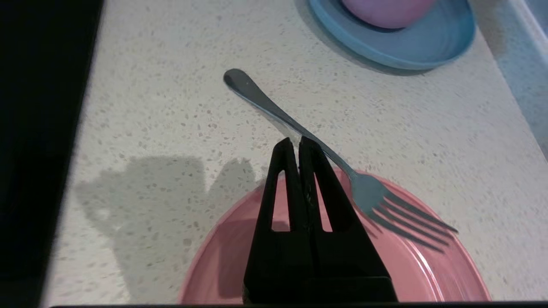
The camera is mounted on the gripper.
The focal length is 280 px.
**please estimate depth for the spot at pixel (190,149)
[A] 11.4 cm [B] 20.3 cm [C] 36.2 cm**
[B] 20.3 cm

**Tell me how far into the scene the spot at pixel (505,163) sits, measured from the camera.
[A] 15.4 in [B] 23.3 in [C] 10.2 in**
[C] 10.2 in

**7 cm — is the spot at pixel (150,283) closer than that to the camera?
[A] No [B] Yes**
[A] No

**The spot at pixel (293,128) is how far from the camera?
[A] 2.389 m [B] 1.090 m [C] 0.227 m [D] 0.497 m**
[C] 0.227 m

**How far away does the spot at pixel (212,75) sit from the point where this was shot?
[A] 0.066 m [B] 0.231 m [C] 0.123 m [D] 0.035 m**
[B] 0.231 m

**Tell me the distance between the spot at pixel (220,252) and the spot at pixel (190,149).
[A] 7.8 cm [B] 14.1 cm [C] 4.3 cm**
[A] 7.8 cm

